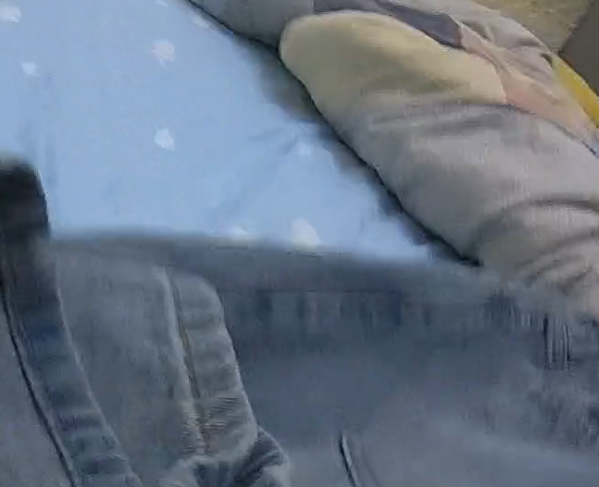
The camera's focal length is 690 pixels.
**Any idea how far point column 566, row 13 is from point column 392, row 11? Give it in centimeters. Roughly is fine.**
roughly 124 cm

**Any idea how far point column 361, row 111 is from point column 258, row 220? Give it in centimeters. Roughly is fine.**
roughly 19 cm

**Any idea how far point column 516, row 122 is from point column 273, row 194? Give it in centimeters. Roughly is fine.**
roughly 20 cm

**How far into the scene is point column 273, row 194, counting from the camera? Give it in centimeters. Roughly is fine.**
Point column 273, row 194 sits about 45 cm away.

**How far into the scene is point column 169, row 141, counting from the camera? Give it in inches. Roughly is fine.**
Roughly 18 in.

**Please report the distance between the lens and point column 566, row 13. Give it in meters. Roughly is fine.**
1.65 m or so.

